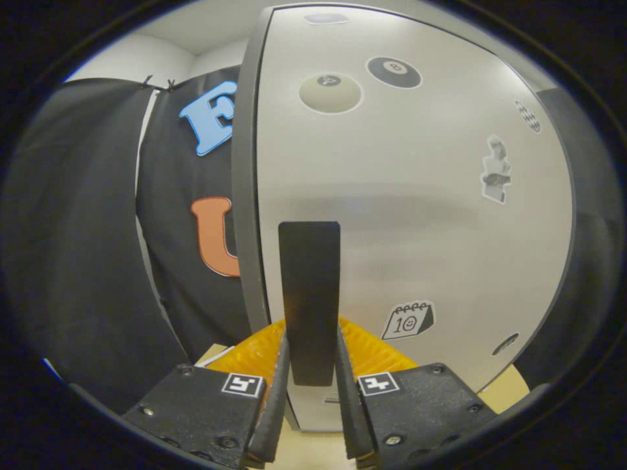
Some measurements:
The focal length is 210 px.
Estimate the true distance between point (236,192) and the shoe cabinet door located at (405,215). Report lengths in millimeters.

119 mm.

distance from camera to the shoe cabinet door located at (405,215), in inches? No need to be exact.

5 in.

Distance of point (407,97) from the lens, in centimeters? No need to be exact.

12 cm.

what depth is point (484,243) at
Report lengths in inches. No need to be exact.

5 in.

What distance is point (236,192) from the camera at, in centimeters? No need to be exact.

14 cm.

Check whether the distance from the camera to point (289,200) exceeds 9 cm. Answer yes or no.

Yes.

